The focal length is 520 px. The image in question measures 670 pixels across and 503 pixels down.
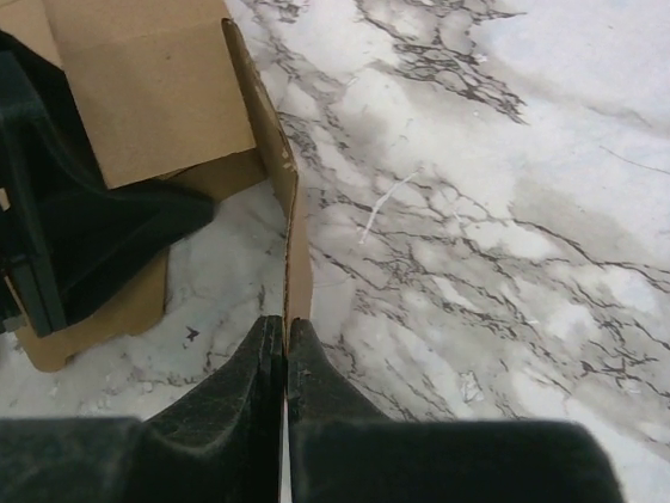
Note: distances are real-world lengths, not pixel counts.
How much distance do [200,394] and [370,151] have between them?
0.167m

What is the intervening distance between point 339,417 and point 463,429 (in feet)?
0.150

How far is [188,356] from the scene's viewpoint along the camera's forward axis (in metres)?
0.213

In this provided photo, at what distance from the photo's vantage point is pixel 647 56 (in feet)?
0.763

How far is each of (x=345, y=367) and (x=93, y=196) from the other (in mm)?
112

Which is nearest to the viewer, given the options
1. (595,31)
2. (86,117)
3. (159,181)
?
(86,117)

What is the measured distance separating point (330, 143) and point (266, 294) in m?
0.075

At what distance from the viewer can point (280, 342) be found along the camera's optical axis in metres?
0.120

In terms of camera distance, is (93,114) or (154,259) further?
(154,259)

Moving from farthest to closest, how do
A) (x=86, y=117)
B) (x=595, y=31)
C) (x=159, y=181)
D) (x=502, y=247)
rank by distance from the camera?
1. (x=595, y=31)
2. (x=502, y=247)
3. (x=159, y=181)
4. (x=86, y=117)

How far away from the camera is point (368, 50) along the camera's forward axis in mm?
251

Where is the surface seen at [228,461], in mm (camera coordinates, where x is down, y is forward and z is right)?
(20, 48, -10)

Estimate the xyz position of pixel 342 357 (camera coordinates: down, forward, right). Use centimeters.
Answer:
(4.2, 20.6, 0.3)

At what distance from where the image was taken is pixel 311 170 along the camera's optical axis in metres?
0.235

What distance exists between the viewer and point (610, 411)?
18.9cm

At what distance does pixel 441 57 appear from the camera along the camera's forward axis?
245mm

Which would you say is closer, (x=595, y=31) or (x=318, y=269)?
(x=318, y=269)

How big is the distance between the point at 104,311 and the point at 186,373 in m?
0.046

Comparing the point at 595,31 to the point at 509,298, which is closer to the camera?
the point at 509,298

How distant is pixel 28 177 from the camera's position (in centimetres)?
12.5

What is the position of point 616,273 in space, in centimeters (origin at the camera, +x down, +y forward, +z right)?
(0.8, 20.4, 10.8)

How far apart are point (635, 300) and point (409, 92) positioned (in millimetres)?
128

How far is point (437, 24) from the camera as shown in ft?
0.825
